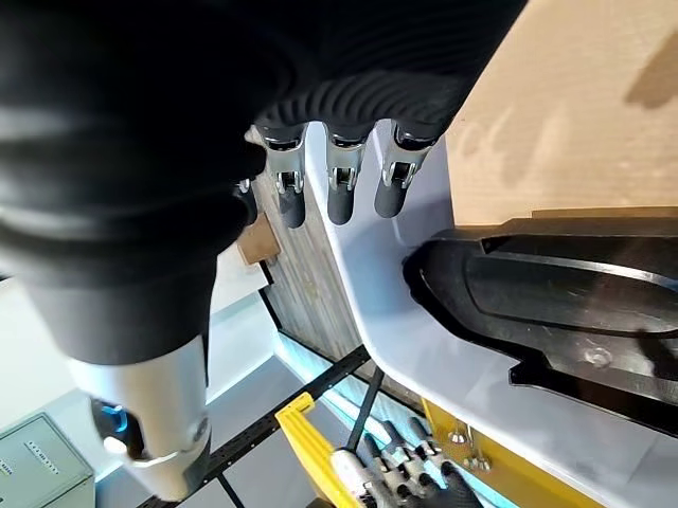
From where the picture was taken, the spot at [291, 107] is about 8 cm away.
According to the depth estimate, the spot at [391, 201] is 17 cm from the camera.
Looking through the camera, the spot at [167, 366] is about 7 cm away.
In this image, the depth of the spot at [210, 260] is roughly 6 cm.
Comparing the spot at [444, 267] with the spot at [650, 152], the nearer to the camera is the spot at [650, 152].
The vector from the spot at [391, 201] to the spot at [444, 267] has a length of 21 cm.
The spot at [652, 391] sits 23 cm from the camera.
